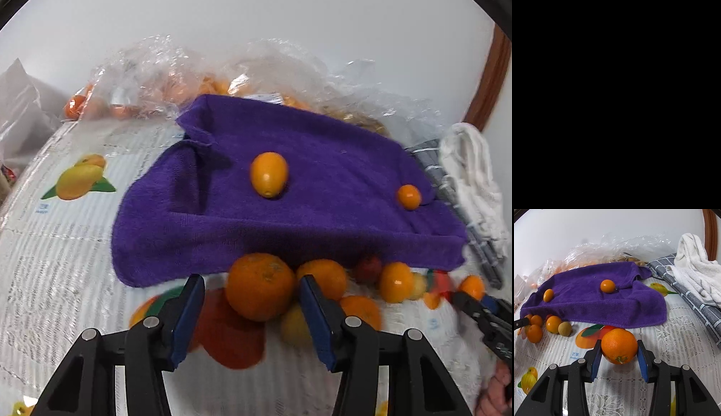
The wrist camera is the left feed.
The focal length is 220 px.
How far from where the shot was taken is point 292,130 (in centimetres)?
28.2

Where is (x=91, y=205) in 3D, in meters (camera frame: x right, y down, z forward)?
(-0.139, -0.005, 0.148)

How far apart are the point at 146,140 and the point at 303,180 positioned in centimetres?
17.9

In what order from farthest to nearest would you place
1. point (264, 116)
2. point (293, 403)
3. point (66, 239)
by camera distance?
point (264, 116) → point (66, 239) → point (293, 403)

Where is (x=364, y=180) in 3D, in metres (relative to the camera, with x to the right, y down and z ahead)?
(0.133, -0.036, 0.249)

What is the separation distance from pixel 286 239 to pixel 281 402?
101 millimetres

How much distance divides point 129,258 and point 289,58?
0.350 m

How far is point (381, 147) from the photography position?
0.306 meters

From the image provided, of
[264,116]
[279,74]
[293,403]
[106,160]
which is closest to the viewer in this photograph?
[293,403]

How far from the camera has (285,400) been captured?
8.9cm

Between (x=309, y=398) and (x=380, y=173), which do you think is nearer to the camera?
(x=309, y=398)

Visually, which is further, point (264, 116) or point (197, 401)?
point (264, 116)

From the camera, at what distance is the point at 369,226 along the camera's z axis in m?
0.196

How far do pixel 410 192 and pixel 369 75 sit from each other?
22.5 centimetres

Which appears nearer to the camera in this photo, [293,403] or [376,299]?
[293,403]

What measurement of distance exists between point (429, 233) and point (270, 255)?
0.231 m

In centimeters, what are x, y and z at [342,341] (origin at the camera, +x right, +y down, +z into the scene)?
(3.3, 4.8, 6.6)

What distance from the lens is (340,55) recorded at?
0.994ft

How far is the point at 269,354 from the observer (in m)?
0.108

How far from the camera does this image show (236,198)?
0.594 feet

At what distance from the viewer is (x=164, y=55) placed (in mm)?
234

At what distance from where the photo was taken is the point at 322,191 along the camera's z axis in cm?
21.3
